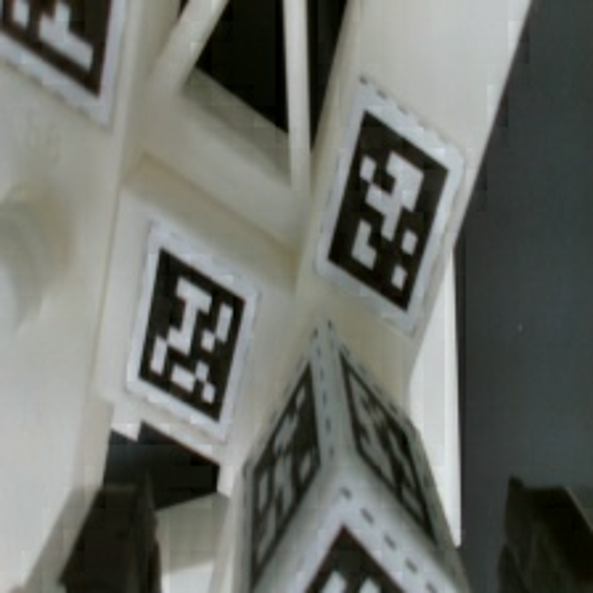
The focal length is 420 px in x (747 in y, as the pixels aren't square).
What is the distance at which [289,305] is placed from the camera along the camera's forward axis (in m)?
0.093

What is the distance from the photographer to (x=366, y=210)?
8.9 cm

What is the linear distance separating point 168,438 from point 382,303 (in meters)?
0.156

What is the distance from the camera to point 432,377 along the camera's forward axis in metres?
0.185

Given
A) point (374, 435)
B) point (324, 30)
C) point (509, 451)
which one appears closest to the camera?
point (374, 435)

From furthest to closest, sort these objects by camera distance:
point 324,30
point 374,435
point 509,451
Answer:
point 509,451 → point 324,30 → point 374,435

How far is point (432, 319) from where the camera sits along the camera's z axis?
18.0 cm

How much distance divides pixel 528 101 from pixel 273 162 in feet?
0.447

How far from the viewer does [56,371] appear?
95mm

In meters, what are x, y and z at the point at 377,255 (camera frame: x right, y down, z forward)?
(0.017, -0.004, 0.091)

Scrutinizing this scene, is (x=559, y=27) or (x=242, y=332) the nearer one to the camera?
(x=242, y=332)

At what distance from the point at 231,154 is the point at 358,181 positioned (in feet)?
0.096

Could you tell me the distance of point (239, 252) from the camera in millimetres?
92

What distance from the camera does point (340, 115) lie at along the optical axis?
0.280 feet

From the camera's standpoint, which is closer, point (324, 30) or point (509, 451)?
point (324, 30)

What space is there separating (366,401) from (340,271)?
0.018 meters

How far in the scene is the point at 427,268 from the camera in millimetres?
91

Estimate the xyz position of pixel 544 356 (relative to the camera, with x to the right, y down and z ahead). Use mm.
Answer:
(121, 18, 209)

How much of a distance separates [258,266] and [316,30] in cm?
10.1

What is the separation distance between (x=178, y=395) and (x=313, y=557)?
45 mm

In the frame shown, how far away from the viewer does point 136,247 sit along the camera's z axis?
0.090m

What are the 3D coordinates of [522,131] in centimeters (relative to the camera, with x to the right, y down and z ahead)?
(9.7, -4.0, 18.4)
